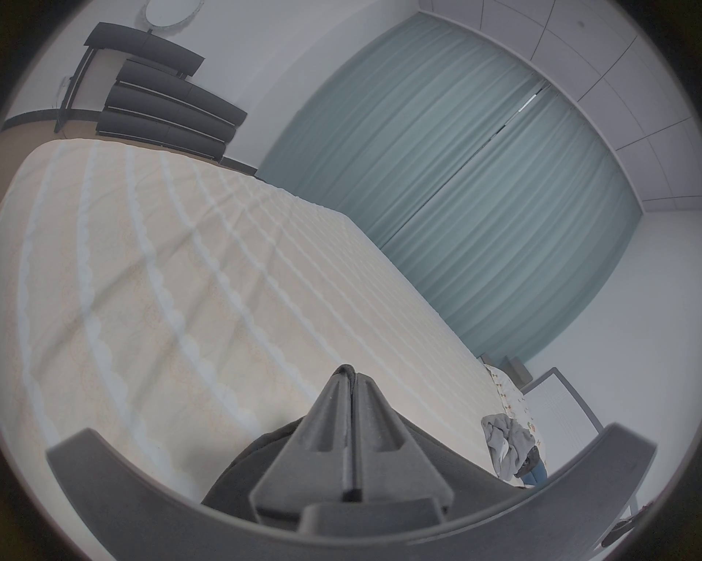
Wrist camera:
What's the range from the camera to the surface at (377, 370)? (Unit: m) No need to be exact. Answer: About 0.31 m
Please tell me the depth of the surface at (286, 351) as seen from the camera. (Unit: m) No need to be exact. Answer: About 0.22 m
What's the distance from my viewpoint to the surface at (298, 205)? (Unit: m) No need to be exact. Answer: About 0.68 m
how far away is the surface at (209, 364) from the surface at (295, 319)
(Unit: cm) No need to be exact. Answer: About 14 cm
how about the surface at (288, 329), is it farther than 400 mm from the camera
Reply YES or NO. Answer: NO
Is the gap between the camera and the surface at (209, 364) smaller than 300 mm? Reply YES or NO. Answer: YES
